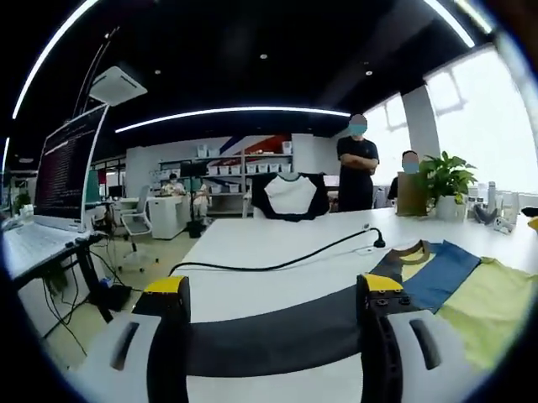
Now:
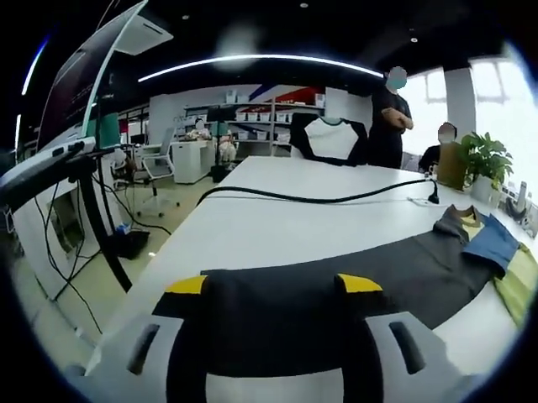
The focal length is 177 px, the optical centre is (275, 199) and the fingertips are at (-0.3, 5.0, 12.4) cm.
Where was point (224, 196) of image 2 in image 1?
[190, 269]
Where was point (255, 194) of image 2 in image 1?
[213, 267]
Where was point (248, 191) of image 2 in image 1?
[208, 266]
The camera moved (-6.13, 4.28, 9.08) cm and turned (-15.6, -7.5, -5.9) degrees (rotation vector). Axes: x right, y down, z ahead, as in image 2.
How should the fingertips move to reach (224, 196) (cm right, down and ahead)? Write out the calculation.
Match in image 1: (190, 269)
Lens distortion: too large to triangulate
Depth ≈ 29.2 cm
Right of the camera ≈ -8.7 cm
Down from the camera ≈ -0.4 cm
From the fingertips = (right, down, depth) - fingertips = (-8.7, -0.4, 29.2) - (-0.3, 5.0, 12.4) = (-8.4, -5.4, 16.8) cm
Between the fingers? no
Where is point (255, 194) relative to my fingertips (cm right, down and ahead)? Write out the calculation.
Match in image 1: (213, 267)
Lens distortion: too large to triangulate
Depth ≈ 30.9 cm
Right of the camera = (x - centre x) · depth / focal length = (255 - 275) · 30.9 / 177 = -3.5 cm
Down from the camera = (y - centre y) · depth / focal length = (194 - 199) · 30.9 / 177 = -0.9 cm
From the fingertips = (right, down, depth) - fingertips = (-3.5, -0.9, 30.9) - (-0.3, 5.0, 12.4) = (-3.2, -5.9, 18.5) cm
Between the fingers? no
